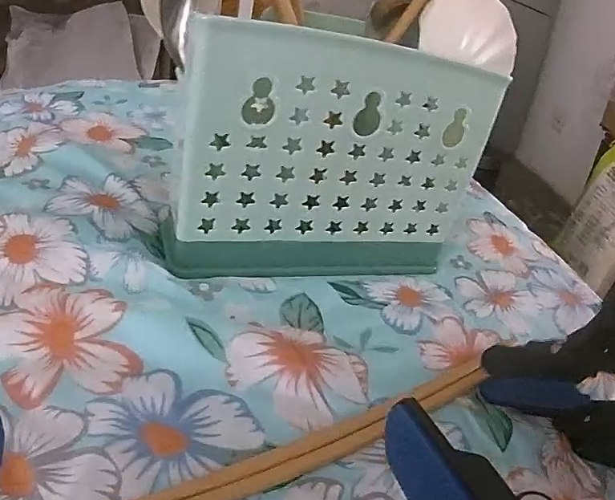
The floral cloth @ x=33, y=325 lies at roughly 18.9 cm from the camera.
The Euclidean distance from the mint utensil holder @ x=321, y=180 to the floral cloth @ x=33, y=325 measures 16.3 cm.
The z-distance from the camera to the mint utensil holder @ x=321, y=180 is 26.5 cm.
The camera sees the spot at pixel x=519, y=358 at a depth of 22.6 cm.
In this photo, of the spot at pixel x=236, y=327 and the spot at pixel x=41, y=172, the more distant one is the spot at pixel x=41, y=172.
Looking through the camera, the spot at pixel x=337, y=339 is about 25.1 cm away.
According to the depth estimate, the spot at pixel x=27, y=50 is 115.8 cm from the camera.
